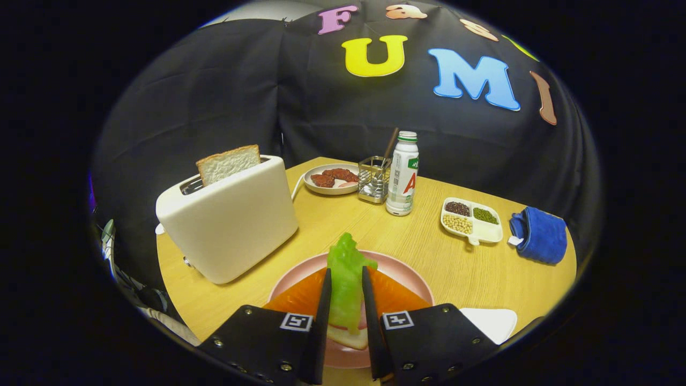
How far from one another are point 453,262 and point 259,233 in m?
0.341

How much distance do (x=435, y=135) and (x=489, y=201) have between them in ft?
1.103

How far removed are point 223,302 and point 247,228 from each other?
0.168 metres

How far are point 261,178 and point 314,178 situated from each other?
340 millimetres

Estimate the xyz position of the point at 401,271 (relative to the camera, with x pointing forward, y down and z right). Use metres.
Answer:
(0.233, 0.121, 0.078)

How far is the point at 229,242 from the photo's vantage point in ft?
0.701

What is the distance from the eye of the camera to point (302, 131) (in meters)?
0.900

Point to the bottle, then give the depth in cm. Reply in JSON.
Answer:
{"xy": [403, 174], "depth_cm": 34.0}

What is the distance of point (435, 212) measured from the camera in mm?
397

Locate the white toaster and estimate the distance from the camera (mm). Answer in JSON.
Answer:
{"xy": [228, 222], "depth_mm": 204}

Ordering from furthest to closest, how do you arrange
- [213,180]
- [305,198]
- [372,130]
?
1. [372,130]
2. [305,198]
3. [213,180]

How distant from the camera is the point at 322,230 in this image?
0.372 meters

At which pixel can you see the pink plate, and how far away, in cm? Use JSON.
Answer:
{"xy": [407, 273], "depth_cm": 22.5}

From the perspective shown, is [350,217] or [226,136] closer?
[350,217]

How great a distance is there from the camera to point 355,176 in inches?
22.44

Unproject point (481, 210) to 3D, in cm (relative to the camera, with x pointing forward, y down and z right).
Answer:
(35.3, 3.0, 33.5)

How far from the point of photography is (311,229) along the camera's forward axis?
37.6 cm

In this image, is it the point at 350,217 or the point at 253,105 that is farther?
the point at 253,105

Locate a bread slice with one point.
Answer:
[351,338]

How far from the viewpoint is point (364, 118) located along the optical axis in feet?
2.255

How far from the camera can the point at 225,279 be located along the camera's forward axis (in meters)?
0.217
